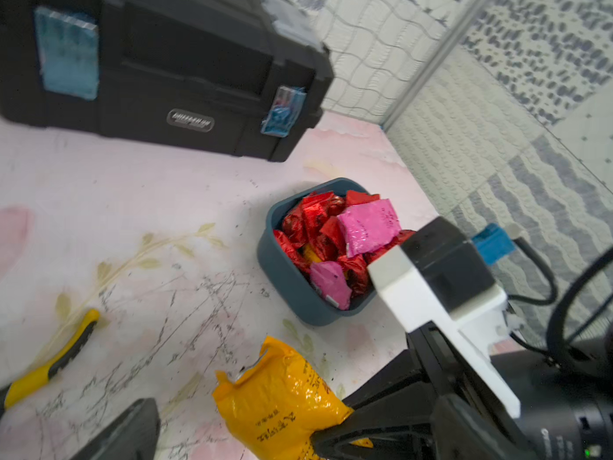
Relative to the pink packet seen at (370, 225), the storage box seen at (192, 59) is on the left in the image.
Considering only the image's vertical axis, the way the storage box seen at (192, 59) lies from the pink packet seen at (370, 225) is up.
versus the storage box seen at (192, 59), the yellow packet seen at (280, 404) in camera depth: closer
In this shot, the vertical image direction of the pink packet seen at (370, 225) with respect to the yellow packet seen at (280, 404) is up.
Pushing the pink packet seen at (370, 225) to the yellow packet seen at (280, 404) moves it, in depth from the camera, closer
